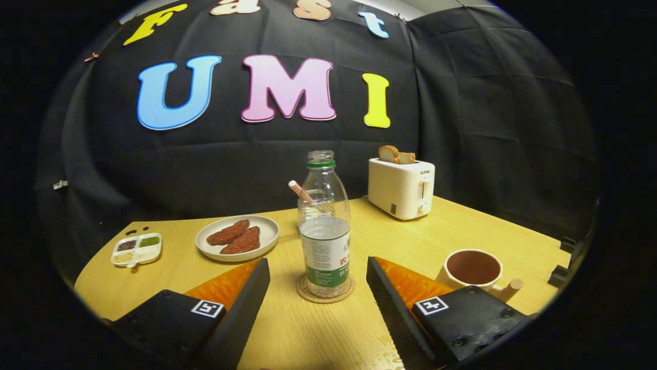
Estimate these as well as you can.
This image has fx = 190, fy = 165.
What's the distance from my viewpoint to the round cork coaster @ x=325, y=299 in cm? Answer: Depth: 22 cm.
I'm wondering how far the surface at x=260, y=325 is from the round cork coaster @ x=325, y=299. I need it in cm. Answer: Somewhere around 10 cm.
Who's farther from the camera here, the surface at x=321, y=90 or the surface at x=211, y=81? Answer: It's the surface at x=321, y=90.
